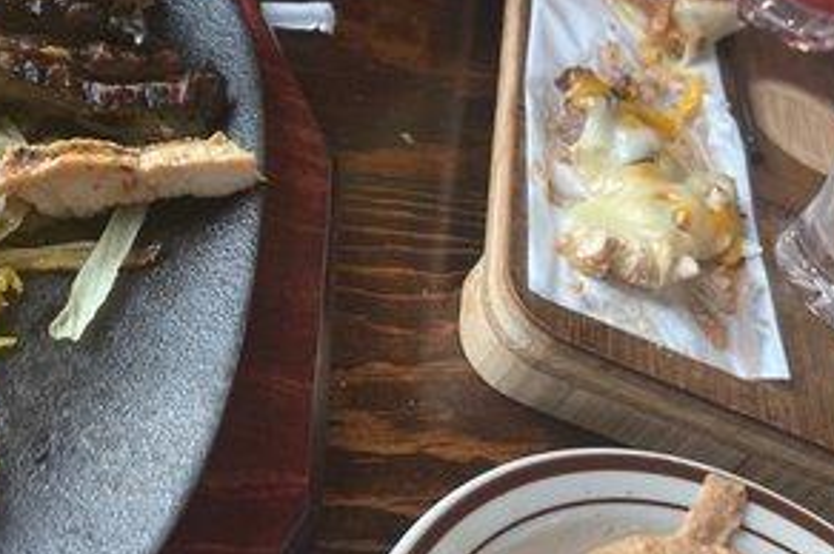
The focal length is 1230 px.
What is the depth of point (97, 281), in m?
0.368
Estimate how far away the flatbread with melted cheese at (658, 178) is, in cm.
44.3
